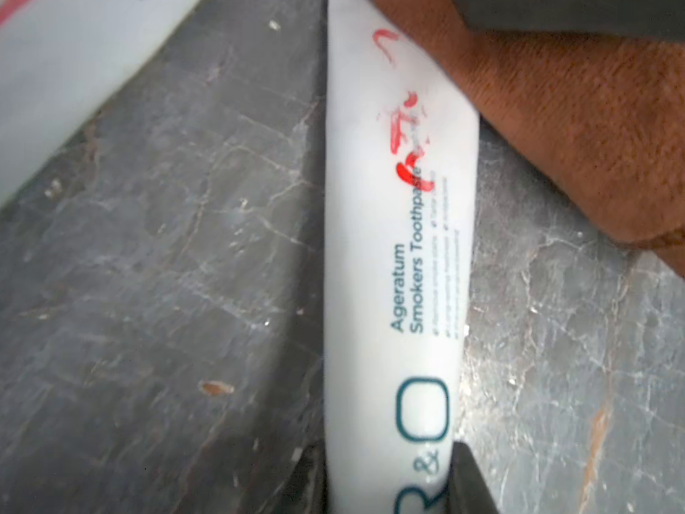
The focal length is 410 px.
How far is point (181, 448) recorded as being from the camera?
3.75 inches

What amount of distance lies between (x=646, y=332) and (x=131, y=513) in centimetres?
15.6

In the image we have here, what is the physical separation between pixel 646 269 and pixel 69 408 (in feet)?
0.564

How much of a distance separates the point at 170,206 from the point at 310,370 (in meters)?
0.049

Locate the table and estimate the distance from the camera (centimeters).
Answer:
[524,371], 12.0 centimeters

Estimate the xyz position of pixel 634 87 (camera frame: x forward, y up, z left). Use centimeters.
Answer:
(9.2, 3.8, -7.1)

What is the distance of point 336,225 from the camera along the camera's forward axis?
10.3cm

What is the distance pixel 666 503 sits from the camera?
0.421 feet

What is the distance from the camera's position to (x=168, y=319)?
0.320ft

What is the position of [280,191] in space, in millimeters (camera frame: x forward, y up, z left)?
(107, 16, 15)

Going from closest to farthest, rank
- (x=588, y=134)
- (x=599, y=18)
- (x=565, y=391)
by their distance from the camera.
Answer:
(x=599, y=18), (x=588, y=134), (x=565, y=391)

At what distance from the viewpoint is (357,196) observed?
0.102 meters

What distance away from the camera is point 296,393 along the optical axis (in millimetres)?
102

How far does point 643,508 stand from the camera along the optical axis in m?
0.126

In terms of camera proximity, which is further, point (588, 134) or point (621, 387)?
point (621, 387)

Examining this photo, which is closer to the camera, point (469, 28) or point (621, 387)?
point (469, 28)

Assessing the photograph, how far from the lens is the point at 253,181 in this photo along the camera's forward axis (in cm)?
10.5
